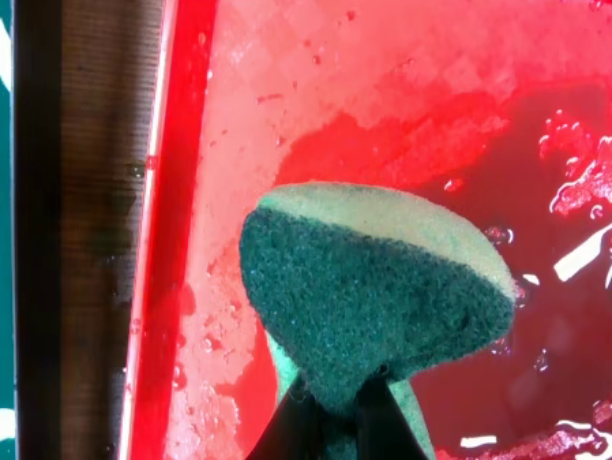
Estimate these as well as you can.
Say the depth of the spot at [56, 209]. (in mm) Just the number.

164

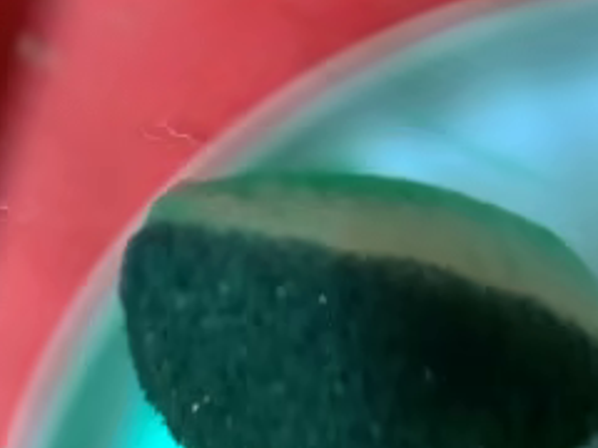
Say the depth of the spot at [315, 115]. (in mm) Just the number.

118

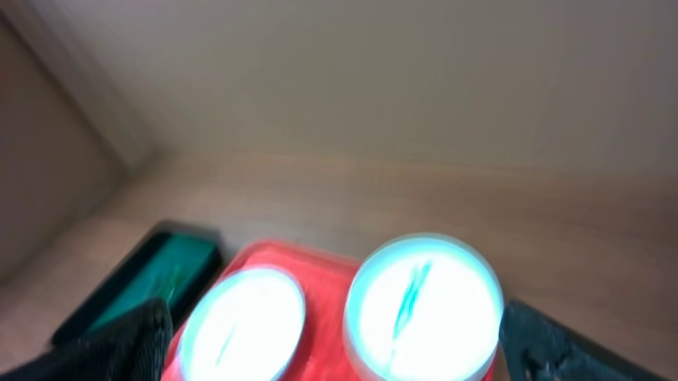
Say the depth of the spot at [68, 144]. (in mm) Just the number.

851

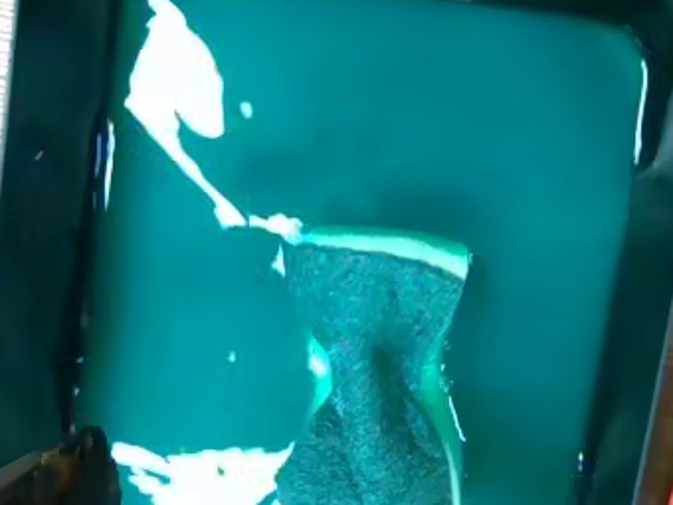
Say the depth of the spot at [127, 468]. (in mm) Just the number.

238

